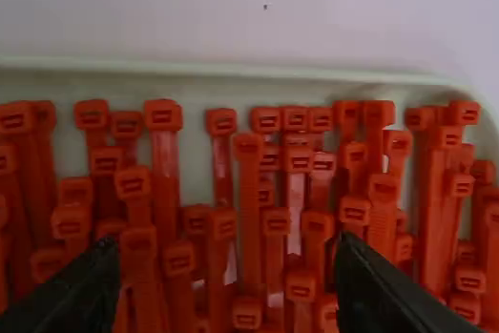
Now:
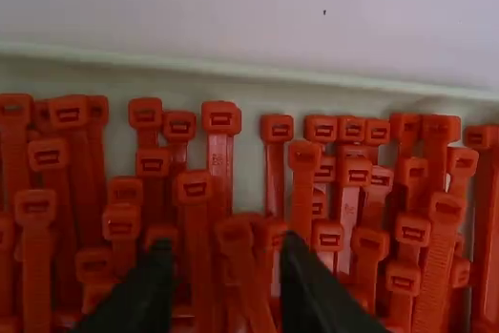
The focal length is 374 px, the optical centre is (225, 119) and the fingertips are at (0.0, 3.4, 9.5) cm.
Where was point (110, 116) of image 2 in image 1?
[57, 120]
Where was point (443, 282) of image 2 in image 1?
[384, 257]
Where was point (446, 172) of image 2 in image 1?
[383, 154]
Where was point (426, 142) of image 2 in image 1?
[366, 127]
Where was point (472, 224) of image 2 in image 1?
[414, 201]
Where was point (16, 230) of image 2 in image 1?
out of view
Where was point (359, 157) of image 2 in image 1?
[301, 145]
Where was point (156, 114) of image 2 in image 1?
[102, 115]
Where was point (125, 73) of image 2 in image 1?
[69, 78]
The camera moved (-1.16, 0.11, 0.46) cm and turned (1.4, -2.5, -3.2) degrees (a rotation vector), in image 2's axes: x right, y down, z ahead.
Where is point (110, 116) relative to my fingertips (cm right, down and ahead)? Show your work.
Match in image 1: (57, 120)
Lens distortion: small
Corrected for the turn = (57, 120) rotated by (-1.4, 2.5, 3.2) degrees = (76, 120)
Parallax in x = 76 − 110 = -34 px
Pixels from centre = 76 − 225 = -149 px
Depth = (focal length × move right − pixels from centre × move ahead) / parallax = (374 × (-1.16) − (-149) × 0.46) / (-34) = (-433.84 − (-68.54)) / (-34) = -365.3 / (-34) = 10.7 cm
Right of the camera = (x − centre x) × depth / focal length = (110 − 225) × 10.7 / 374 = -3.3 cm
Down from the camera = (y − centre y) × depth / focal length = (116 − 119) × 10.7 / 374 = -0.1 cm
Offset = (right, down, depth) − fingertips = (-3.3, -0.1, 10.7) − (0.0, 3.4, 9.5) = (-3.3, -3.5, 1.2) cm
Would the fingertips close on that exact spot? no
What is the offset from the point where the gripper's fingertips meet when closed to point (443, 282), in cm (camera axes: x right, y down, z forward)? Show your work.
Match in image 1: (384, 257)
Lens distortion: small
Corrected for the turn = (384, 257) rotated by (-1.4, 2.5, 3.2) degrees = (397, 280)
Parallax in x = 397 − 443 = -46 px
Pixels from centre = 397 − 225 = 172 px
Depth = (focal length × move right − pixels from centre × move ahead) / parallax = (374 × (-1.16) − 172 × 0.46) / (-46) = (-433.84 − 79.12) / (-46) = -512.96 / (-46) = 11.2 cm
Right of the camera = (x − centre x) × depth / focal length = (443 − 225) × 11.2 / 374 = 6.5 cm
Down from the camera = (y − centre y) × depth / focal length = (282 − 119) × 11.2 / 374 = 4.9 cm
Offset = (right, down, depth) − fingertips = (6.5, 4.9, 11.2) − (0.0, 3.4, 9.5) = (6.5, 1.5, 1.7) cm
Would the fingertips close on that exact spot? no
